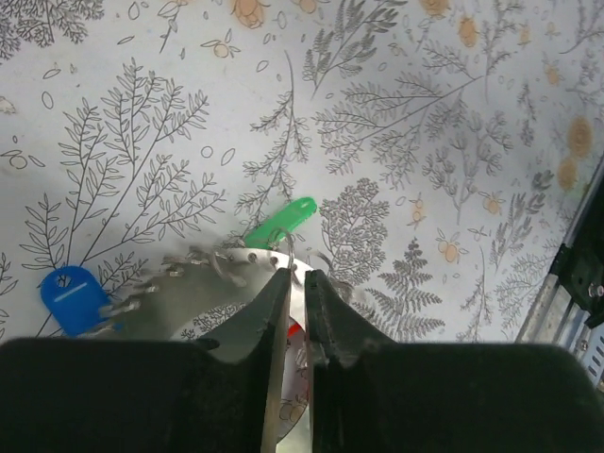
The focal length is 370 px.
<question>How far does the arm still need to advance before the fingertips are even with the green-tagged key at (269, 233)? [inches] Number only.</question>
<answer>1.9</answer>
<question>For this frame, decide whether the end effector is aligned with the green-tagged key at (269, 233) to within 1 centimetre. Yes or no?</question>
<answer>No.</answer>
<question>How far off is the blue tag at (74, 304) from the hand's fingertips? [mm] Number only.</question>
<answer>104</answer>
